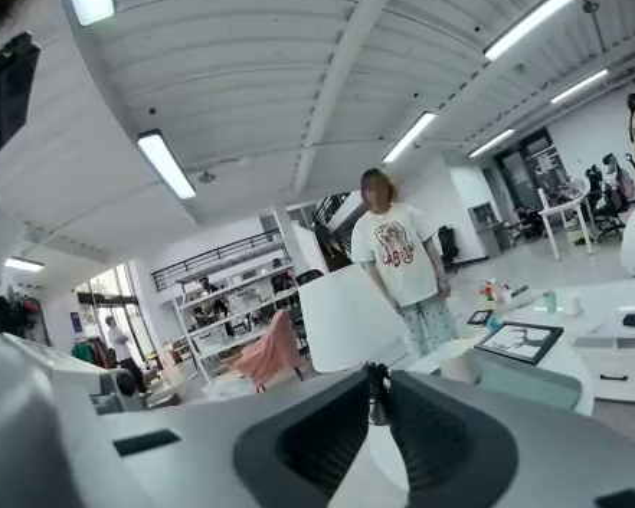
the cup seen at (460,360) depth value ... 361 millimetres
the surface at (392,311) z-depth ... 410 millimetres
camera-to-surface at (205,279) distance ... 3745 millimetres
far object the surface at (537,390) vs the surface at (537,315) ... the surface at (537,315)
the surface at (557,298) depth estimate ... 631 millimetres
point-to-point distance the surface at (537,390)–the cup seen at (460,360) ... 172 millimetres
